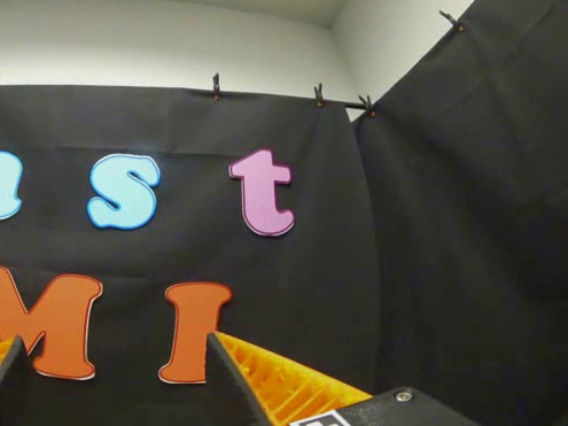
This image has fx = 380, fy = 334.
please estimate depth for the point at column 331, row 358
1: 45.9 cm
2: 367.3 cm
3: 183.6 cm
4: 91.8 cm
Answer: 4: 91.8 cm
Next, the distance between the point at column 109, row 296 and the point at column 106, row 227.
1: 18.9 cm
2: 7.6 cm
3: 11.9 cm
Answer: 1: 18.9 cm
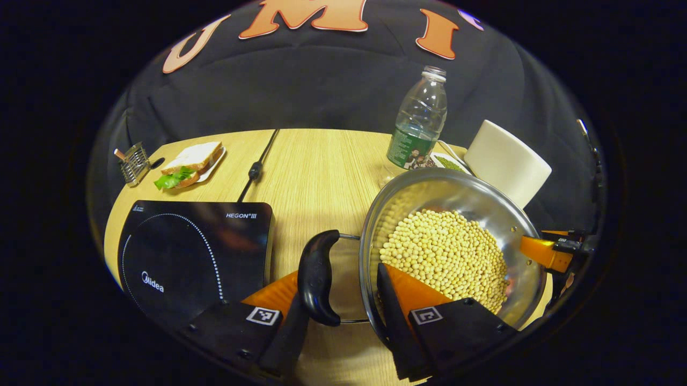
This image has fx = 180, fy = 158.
please estimate depth for the plate @ column 214, row 167
1: 45.6 cm
2: 8.1 cm
3: 14.4 cm
4: 25.7 cm
Answer: 4: 25.7 cm
Next, the distance between the point at column 344, row 244 and the plate @ column 214, row 167.
1: 28.3 cm
2: 8.4 cm
3: 52.0 cm
4: 15.4 cm
Answer: 1: 28.3 cm
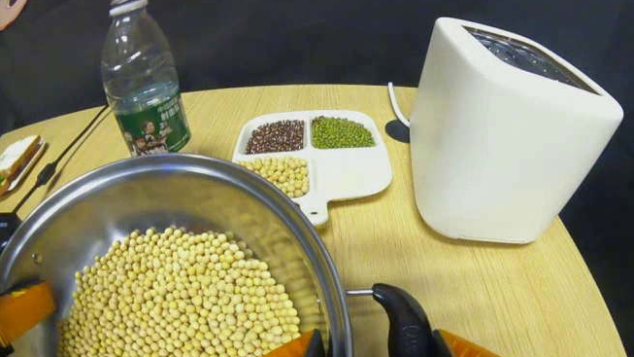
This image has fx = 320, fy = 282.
please estimate depth for the tall white appliance @ column 508, row 139
1: 22.7 cm
2: 11.3 cm
3: 32.2 cm
4: 16.0 cm
Answer: 4: 16.0 cm
Next, the distance between the point at column 475, row 119 and the tall white appliance @ column 508, row 139.
Answer: 2.5 cm.
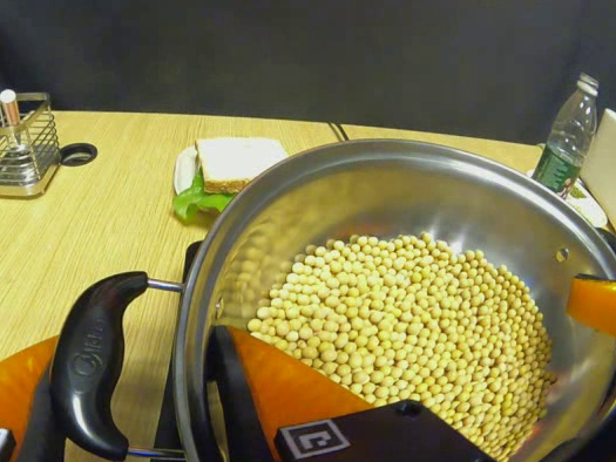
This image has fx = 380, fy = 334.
please estimate depth for the black handle @ column 90, row 361
1: 24.7 cm
2: 15.3 cm
3: 9.4 cm
Answer: 3: 9.4 cm
Next, the distance between the black handle @ column 90, row 361 and the point at column 154, row 208.
1: 32.1 cm
2: 21.0 cm
3: 13.7 cm
4: 9.0 cm
Answer: 1: 32.1 cm
